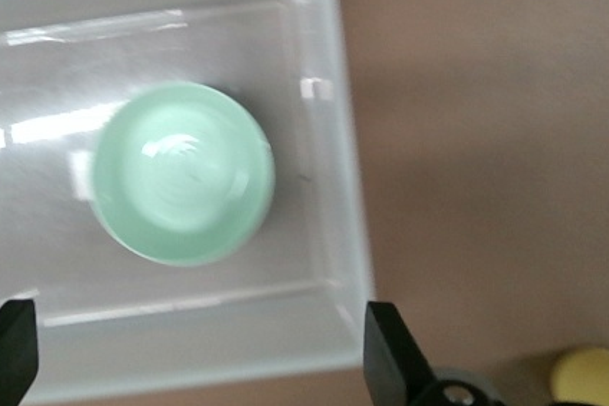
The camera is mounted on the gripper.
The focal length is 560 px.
Along the gripper's pointing direction, would the box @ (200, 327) lie beyond a 90 mm advance? Reply YES or NO.

YES

if the hand moves 200 mm straight ahead, does it still fall short of the bowl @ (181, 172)
Reply YES or NO.

YES

Does the hand's line of travel pass the bowl at a distance of 15 mm or less? Reply YES or NO.

NO

distance left right from fingers to the box? Roughly is fine.

It's 15 mm to the left.

